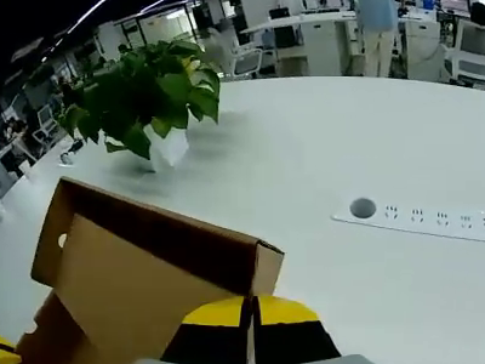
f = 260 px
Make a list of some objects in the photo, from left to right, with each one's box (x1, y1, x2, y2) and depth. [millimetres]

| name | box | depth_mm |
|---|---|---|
| white office chair | [38, 104, 58, 136] | 3763 |
| green potted plant | [59, 40, 219, 170] | 452 |
| white desk | [244, 11, 356, 76] | 2435 |

